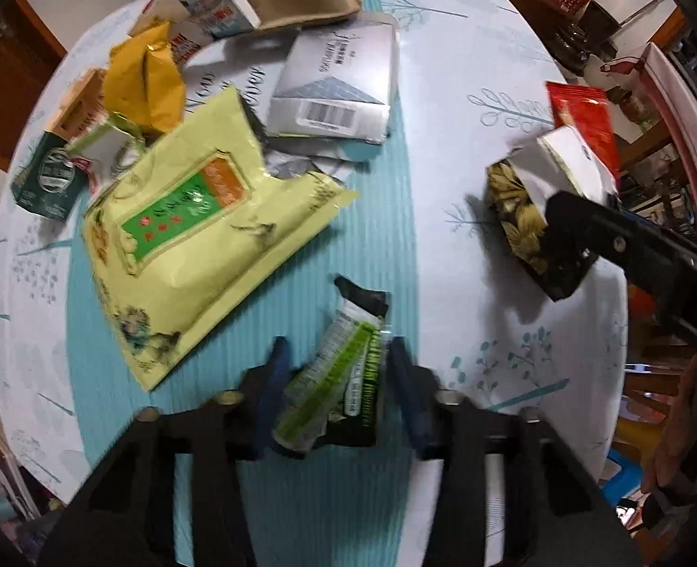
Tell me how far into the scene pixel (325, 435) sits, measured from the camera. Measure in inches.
4.6
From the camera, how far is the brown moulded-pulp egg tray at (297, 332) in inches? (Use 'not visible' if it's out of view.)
not visible
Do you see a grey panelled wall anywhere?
no
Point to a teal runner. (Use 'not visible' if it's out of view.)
(375, 235)
